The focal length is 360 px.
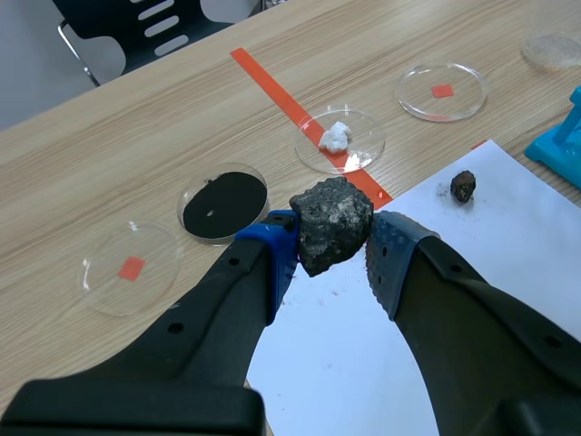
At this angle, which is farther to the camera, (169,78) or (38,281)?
(169,78)

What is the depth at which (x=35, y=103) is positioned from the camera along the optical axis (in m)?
0.955

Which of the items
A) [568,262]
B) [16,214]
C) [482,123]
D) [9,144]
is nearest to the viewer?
[568,262]

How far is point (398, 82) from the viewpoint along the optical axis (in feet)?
1.347

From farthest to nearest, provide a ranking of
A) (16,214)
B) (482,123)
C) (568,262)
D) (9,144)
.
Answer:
1. (9,144)
2. (16,214)
3. (482,123)
4. (568,262)

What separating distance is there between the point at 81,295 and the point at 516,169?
0.410 metres

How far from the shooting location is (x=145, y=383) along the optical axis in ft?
0.169

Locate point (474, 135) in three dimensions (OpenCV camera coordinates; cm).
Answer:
(17.9, -8.8, 35.2)

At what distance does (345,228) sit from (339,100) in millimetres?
312

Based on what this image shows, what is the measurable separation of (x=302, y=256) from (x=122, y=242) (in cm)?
26.5

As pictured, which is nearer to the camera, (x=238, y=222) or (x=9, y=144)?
(x=238, y=222)

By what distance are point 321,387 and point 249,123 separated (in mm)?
289

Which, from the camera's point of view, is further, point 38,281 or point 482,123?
point 482,123

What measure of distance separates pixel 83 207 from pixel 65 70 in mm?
808

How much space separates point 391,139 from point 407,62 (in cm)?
13.1

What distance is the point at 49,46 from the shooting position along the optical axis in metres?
0.904

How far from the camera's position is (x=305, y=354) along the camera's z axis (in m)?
0.263

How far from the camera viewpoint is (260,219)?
335mm

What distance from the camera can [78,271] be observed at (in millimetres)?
333

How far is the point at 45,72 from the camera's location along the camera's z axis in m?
0.931

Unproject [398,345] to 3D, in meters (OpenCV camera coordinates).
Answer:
(0.076, 0.088, 0.257)

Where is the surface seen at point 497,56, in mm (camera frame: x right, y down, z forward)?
(237, -195, 410)

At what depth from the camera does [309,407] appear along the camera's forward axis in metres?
0.244
